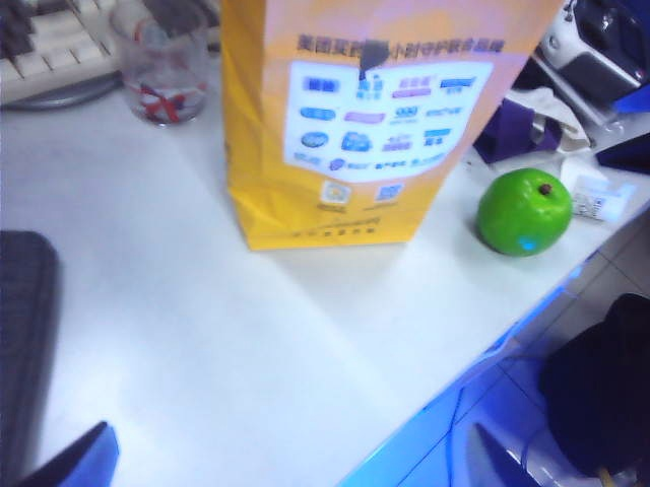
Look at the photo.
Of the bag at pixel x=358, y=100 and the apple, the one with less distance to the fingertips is the bag.
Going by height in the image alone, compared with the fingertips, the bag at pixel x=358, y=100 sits higher.
